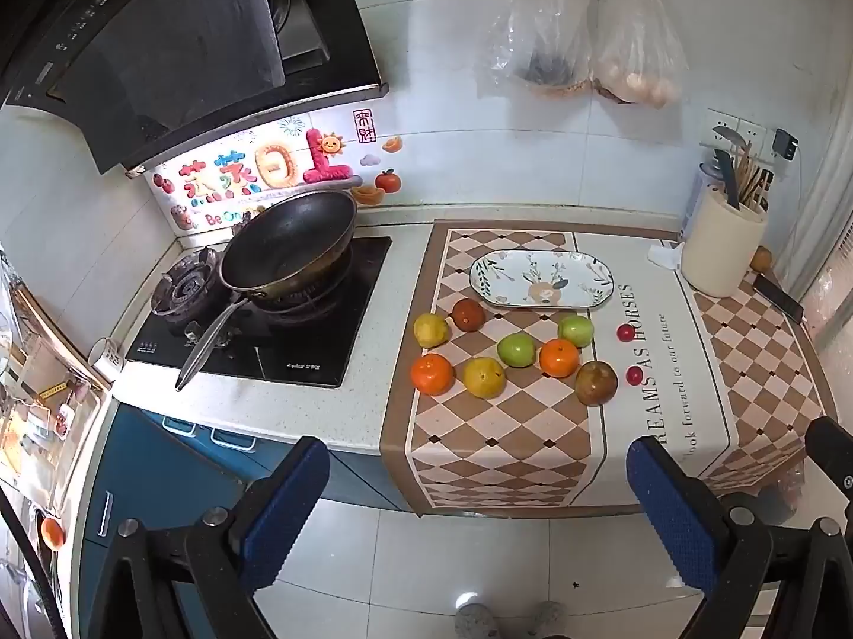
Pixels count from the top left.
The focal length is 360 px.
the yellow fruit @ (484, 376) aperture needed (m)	0.065
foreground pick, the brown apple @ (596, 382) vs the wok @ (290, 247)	brown apple
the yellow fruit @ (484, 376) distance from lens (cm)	52.4
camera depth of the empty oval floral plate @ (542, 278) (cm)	70.9
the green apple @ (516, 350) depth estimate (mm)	565
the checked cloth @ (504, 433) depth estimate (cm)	51.9
